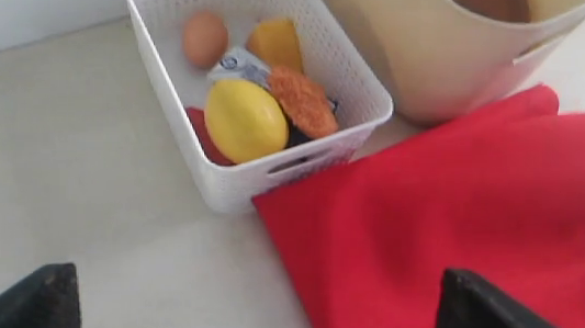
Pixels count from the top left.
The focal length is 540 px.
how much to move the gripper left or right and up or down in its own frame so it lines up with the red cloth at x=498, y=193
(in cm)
Right: 19.3 cm, down: 10.8 cm
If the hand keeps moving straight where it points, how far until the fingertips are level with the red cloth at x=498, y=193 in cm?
About 30.3 cm
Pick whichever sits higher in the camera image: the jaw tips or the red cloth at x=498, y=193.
The red cloth at x=498, y=193
